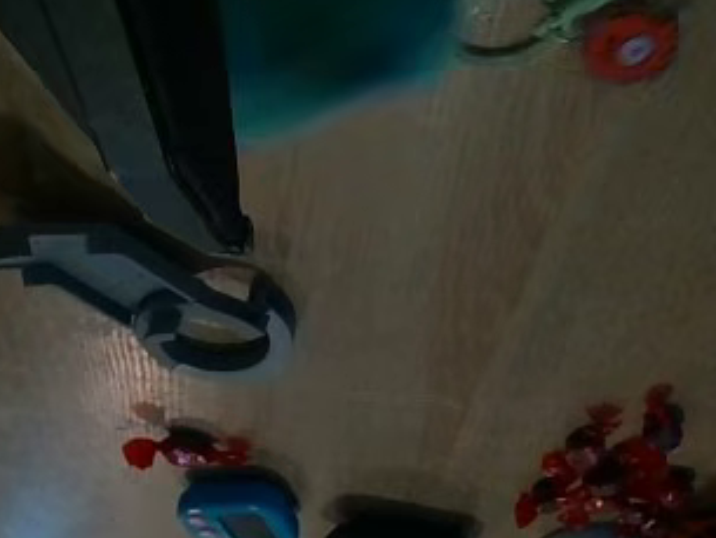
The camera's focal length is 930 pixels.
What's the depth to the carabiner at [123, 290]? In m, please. 0.347m.
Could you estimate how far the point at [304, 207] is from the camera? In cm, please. 32.1cm.
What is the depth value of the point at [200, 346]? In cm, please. 38.4cm.
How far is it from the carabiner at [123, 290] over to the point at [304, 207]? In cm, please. 7.7cm.
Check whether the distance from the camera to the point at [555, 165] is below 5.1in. No.
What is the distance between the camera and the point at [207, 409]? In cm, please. 42.8cm.
